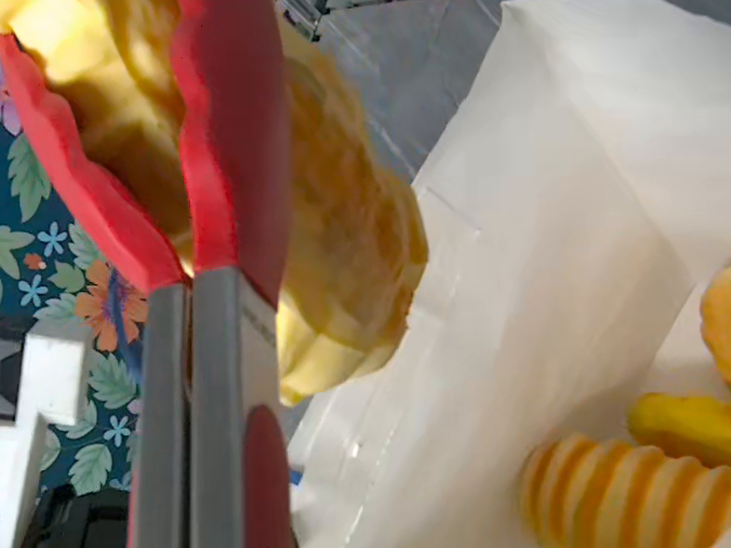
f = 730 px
* **the spot at pixel (x=728, y=422)–the ridged bun at pixel (x=622, y=513) distance:** 3.0in
* **the spot at pixel (x=595, y=114)–the spot at pixel (x=629, y=520) distance:** 7.1in
* **the spot at pixel (x=446, y=271)–the spot at pixel (x=722, y=396) distance:** 9.1in
* **the spot at pixel (x=334, y=536)–the spot at pixel (x=717, y=519) distance:** 7.2in
